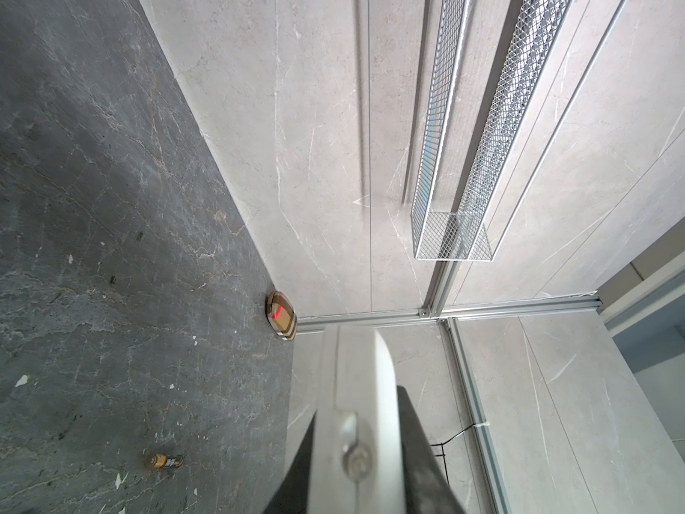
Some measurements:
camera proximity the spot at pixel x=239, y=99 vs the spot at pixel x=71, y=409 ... The spot at pixel x=71, y=409.
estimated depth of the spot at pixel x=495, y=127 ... 379 millimetres.
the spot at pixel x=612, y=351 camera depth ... 783 millimetres.
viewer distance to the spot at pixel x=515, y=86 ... 331 millimetres.
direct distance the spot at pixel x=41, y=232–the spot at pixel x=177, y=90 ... 215 millimetres.
